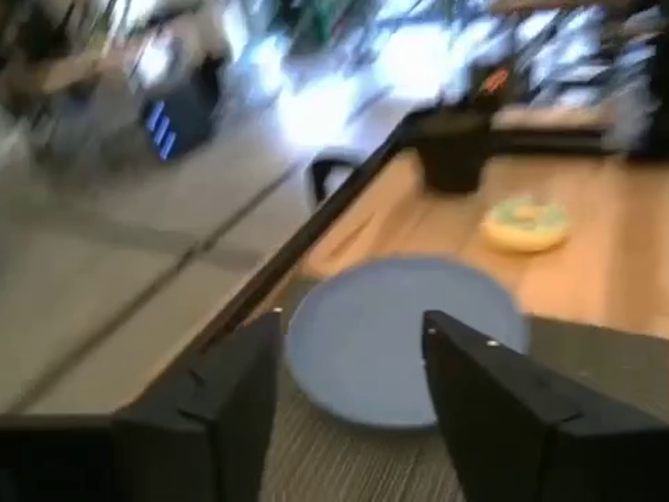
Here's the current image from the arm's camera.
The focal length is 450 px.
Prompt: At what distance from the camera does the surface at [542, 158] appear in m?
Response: It's roughly 0.697m from the lens.

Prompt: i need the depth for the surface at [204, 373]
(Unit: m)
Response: 0.072m.

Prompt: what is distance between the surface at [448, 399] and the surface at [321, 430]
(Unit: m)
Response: About 0.300m.

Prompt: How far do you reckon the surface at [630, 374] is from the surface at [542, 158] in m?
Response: Somewhere around 0.419m.

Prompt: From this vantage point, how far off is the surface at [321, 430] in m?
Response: Close to 0.366m.

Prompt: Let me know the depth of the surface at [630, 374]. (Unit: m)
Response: The depth is 0.361m.

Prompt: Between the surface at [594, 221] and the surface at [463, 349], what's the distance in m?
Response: roughly 0.536m

